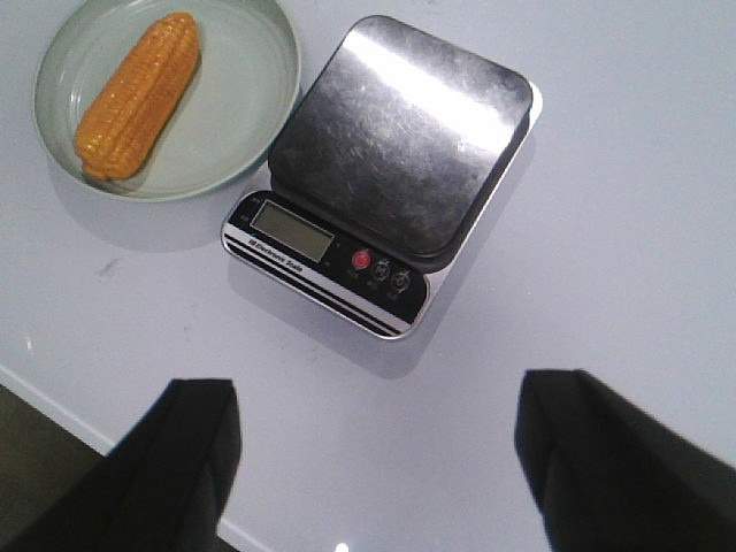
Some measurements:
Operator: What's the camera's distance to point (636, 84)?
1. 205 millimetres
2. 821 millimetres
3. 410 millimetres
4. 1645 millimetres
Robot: 3
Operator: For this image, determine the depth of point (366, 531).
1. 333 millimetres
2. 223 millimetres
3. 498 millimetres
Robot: 1
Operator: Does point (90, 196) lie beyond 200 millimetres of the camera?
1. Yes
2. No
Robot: 1
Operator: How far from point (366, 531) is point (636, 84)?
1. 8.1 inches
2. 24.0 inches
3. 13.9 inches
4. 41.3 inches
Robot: 3
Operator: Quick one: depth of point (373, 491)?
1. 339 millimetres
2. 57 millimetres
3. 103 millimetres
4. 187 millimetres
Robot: 1
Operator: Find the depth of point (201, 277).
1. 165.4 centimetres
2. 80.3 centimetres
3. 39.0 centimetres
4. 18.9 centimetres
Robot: 3
